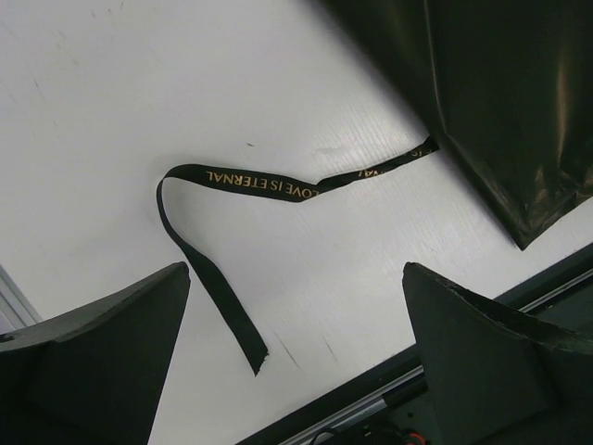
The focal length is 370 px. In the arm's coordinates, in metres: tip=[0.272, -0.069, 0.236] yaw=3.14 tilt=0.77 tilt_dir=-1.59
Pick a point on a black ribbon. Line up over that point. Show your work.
Black ribbon: at (260, 184)
Where the gripper would land: (295, 220)
Gap right in the image ≈ -0.034 m
Gap up in the image ≈ 0.036 m
Image right, in the arm's axes = (cos(yaw), sin(yaw)) = (cos(3.14), sin(3.14)) = (-1.000, 0.002)
Image up, in the arm's axes = (-sin(yaw), cos(yaw)) = (-0.002, -1.000)
Move = gap right × image right + gap up × image up = -0.034 × (-1.000, 0.002) + 0.036 × (-0.002, -1.000) = (0.034, -0.036) m
New position = tip + move = (0.272, -0.069) + (0.034, -0.036) = (0.306, -0.105) m
Length of the move = √(0.034² + (-0.036)²) = 0.050 m
Lined up before moving (within 0.02 m)? 0.050 ≥ 0.02, so no
